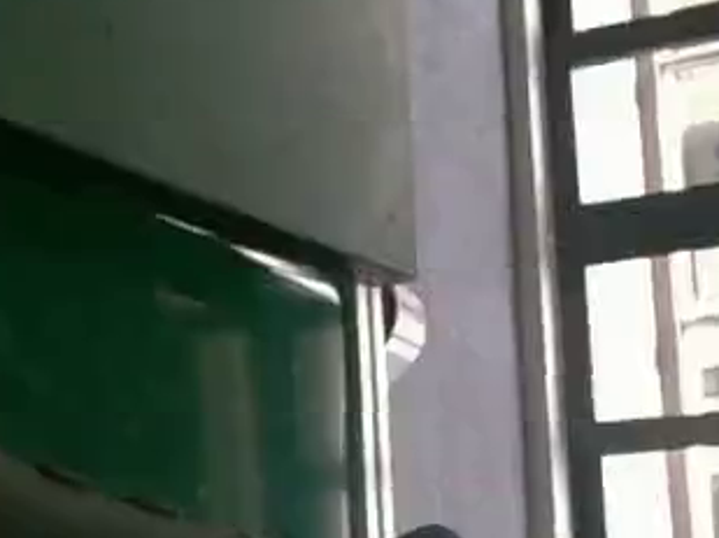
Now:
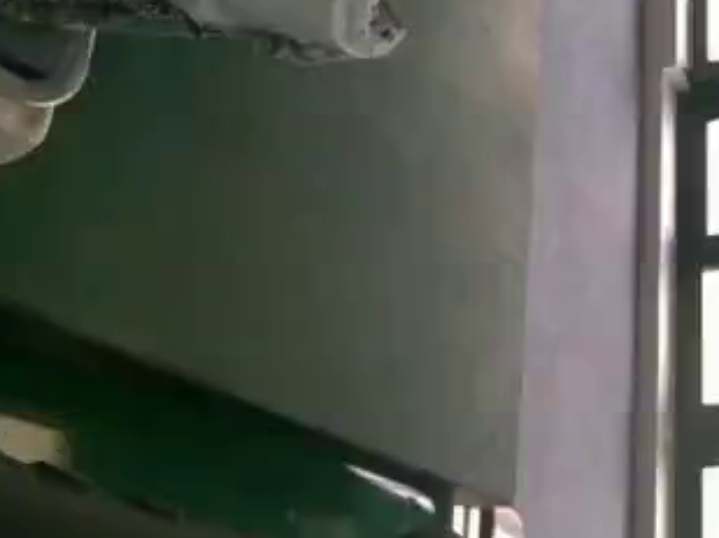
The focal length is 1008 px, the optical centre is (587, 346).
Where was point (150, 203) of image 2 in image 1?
out of view
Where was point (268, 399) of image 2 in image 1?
[165, 173]
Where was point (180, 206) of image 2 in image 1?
out of view
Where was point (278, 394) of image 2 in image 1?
[174, 168]
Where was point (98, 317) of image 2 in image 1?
out of view
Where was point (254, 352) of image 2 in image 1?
[145, 124]
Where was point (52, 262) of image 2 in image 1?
out of view
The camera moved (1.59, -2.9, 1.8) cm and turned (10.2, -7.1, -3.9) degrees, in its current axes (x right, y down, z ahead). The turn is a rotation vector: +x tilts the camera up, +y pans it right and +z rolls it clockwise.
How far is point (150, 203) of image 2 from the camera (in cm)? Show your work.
Match in image 1: out of view, so can't triangulate
Depth by eye ≈ 39.1 cm
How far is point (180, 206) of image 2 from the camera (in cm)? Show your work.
Match in image 1: out of view, so can't triangulate
Depth by eye ≈ 40.5 cm
